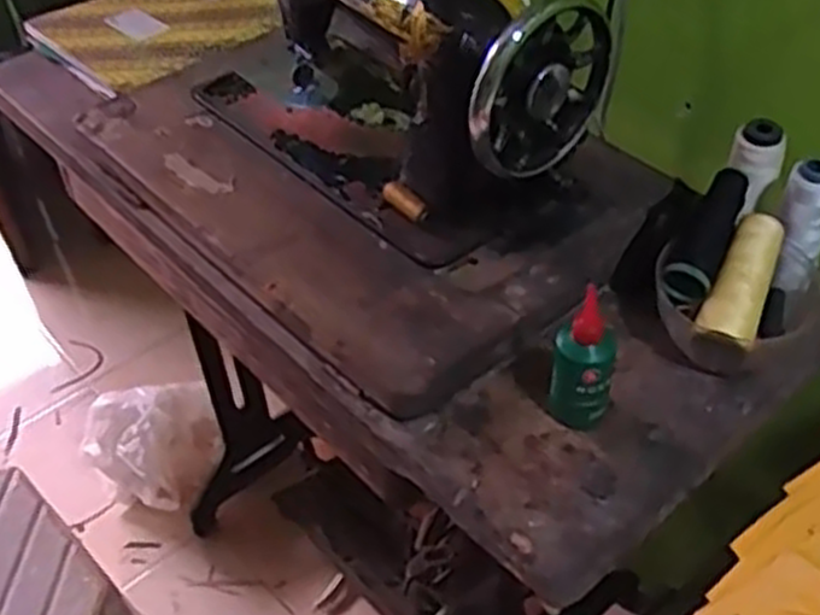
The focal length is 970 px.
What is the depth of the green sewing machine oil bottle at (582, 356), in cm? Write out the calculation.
Opposite edges: (593, 284), (575, 428)
True size ≈ 10.1 cm
Apparent size = √((593 - 575)² + (428 - 284)²) = 145 px
Depth = focal length × true size / apparent size = 970 × 10.1 / 145 = 67.6 cm
